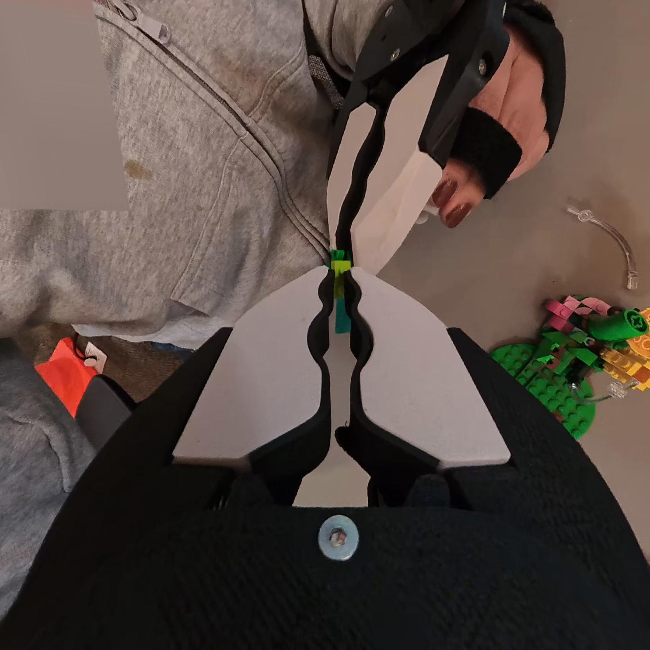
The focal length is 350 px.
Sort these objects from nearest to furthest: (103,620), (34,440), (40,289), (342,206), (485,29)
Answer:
(103,620)
(485,29)
(342,206)
(40,289)
(34,440)

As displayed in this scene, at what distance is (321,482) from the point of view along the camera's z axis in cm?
33.8

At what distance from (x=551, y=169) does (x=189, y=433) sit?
0.282 m

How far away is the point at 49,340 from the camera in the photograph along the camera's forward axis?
153.5cm

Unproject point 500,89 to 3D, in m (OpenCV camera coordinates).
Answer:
(0.077, -0.103, 0.142)

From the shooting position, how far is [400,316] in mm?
99

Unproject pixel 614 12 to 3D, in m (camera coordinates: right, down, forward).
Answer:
(0.195, -0.210, 0.209)

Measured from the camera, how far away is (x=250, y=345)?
9.2 centimetres

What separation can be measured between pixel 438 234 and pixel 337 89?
173 mm

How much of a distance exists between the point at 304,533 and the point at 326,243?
33.7 cm

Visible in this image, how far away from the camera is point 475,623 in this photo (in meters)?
0.045

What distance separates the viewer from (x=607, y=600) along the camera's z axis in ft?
0.152

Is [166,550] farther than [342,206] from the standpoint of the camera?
No

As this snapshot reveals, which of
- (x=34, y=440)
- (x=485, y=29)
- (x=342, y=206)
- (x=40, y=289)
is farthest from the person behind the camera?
(x=34, y=440)

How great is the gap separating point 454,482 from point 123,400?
19.95 inches

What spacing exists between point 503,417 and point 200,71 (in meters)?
0.240

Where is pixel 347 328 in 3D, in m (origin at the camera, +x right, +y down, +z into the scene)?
(0.010, 0.001, 0.151)

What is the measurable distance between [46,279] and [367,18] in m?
0.257

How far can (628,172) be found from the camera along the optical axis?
21.8 cm

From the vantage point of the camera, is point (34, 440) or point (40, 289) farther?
point (34, 440)

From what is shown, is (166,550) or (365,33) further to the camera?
(365,33)

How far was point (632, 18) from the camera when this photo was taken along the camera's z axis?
20.6cm

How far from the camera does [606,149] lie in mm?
221
